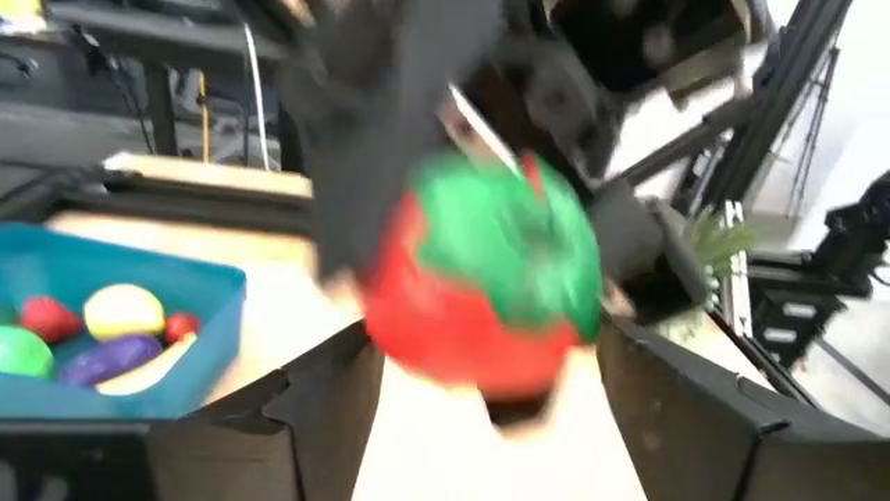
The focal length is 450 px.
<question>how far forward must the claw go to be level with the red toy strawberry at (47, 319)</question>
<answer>173 millimetres.</answer>
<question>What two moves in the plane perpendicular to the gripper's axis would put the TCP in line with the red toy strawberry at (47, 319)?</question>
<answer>Left: 284 millimetres, down: 90 millimetres.</answer>
